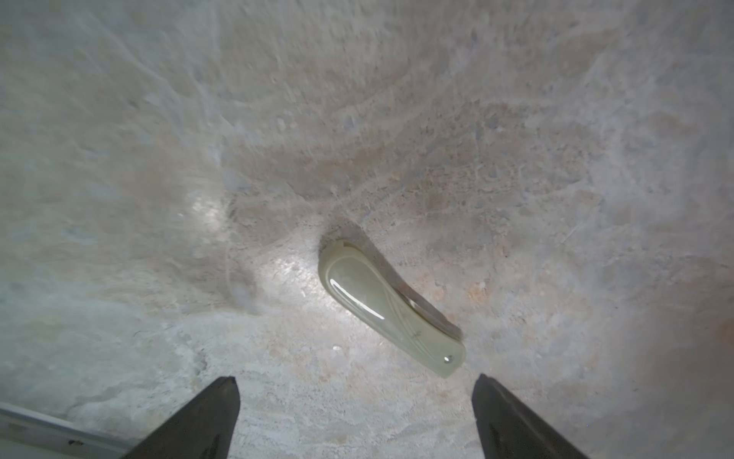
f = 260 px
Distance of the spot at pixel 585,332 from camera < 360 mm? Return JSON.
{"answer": true}
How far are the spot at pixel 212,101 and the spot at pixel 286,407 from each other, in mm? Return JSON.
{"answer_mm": 142}
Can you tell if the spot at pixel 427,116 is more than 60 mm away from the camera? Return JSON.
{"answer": true}
